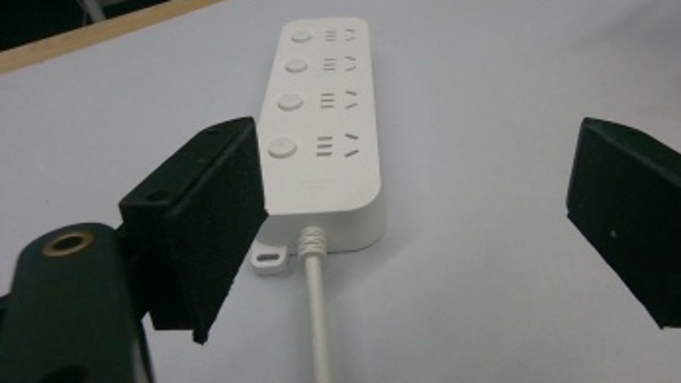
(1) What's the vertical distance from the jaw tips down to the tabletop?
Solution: 4.3 in.
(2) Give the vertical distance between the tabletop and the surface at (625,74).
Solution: 0.0 in.
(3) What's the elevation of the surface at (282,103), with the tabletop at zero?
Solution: 1.2 in.
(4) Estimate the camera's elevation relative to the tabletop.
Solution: 7.1 in.
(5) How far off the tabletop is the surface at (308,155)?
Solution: 1.2 in.
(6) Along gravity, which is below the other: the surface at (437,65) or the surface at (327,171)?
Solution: The surface at (437,65).
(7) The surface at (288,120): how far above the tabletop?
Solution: 1.2 in.
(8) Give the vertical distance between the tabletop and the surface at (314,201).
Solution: 1.1 in.
